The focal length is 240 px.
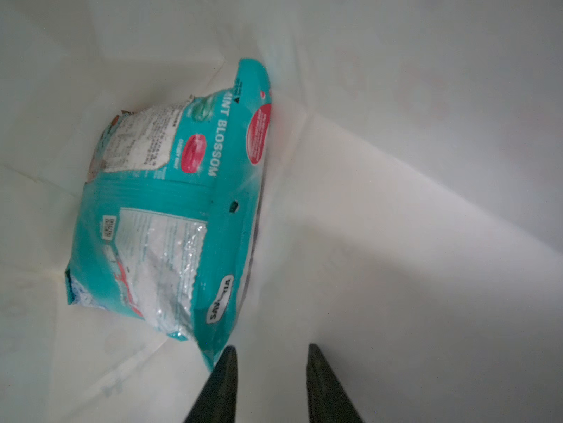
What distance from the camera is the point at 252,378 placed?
12.6cm

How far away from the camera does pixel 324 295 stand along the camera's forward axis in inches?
4.83

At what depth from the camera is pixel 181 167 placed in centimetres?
10.6

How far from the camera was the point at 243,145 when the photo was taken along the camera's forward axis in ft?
0.373

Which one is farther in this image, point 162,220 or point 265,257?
point 265,257

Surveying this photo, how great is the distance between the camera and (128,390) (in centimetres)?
14.6

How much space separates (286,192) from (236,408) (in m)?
0.114

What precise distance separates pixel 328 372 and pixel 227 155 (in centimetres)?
8.9

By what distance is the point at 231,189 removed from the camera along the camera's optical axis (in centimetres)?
11.0

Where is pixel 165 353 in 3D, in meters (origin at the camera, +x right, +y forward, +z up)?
(-0.074, 0.143, -0.084)

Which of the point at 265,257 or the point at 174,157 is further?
the point at 265,257

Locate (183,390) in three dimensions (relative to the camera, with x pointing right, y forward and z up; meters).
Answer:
(-0.059, 0.135, -0.100)

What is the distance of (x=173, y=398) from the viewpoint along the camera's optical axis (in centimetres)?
13.6

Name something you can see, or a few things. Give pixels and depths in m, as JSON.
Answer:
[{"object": "inner teal packet", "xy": [152, 220], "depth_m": 0.105}]

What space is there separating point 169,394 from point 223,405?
103 millimetres

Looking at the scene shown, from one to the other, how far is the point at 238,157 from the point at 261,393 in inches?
4.53

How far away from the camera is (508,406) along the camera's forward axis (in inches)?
3.75
